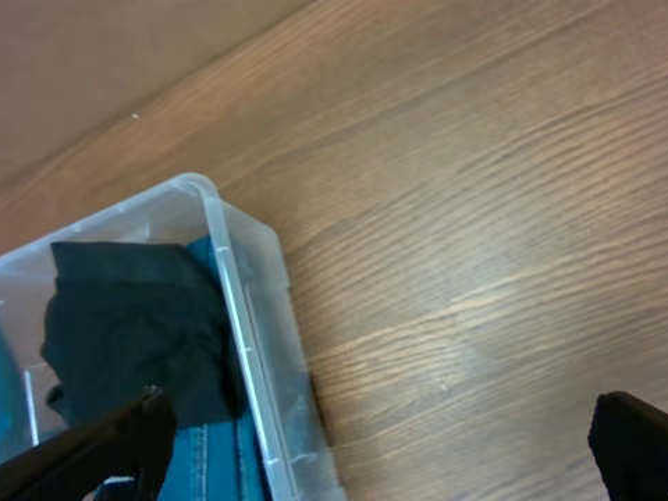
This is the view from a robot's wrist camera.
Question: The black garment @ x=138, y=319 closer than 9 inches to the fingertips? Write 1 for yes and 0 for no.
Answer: 0

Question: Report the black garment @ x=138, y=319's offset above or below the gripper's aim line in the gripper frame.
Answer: Move 5.8 inches down.

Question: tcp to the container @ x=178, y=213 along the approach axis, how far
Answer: 12.0 inches.

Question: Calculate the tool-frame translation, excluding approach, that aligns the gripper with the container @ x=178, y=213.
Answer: It's 7.3 inches left and 2.7 inches down.

